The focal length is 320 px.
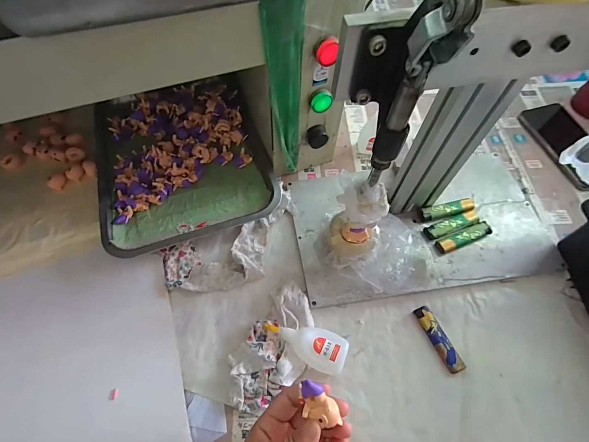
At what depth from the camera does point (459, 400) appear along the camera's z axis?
15.09 inches

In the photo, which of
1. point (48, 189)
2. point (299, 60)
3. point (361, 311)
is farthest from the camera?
point (48, 189)

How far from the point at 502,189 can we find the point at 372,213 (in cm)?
29.8

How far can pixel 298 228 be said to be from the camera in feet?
1.56

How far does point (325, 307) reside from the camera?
42.3cm

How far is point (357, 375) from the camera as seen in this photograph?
0.39 meters

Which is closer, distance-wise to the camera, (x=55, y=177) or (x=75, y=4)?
(x=75, y=4)

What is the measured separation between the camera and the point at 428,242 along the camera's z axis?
1.531 feet

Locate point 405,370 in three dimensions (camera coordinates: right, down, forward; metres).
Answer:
(0.133, 0.182, 0.397)

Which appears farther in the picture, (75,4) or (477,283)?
(477,283)

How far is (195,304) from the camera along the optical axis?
421 millimetres

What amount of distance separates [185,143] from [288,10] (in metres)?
0.28

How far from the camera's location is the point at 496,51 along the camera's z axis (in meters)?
0.25

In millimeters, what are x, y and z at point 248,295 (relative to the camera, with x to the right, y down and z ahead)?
(-64, 102, 431)

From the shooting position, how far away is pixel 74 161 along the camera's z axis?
503 mm

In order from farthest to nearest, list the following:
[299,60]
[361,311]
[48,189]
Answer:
[48,189] > [361,311] > [299,60]

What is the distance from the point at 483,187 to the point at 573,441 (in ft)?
1.07

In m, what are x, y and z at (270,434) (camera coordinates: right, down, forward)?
(-0.023, 0.197, 0.291)

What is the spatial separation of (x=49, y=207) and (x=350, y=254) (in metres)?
0.47

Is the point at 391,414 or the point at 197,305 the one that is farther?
the point at 197,305

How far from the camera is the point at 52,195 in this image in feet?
1.56

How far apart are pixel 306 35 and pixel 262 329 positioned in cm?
34.0

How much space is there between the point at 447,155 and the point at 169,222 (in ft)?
1.25
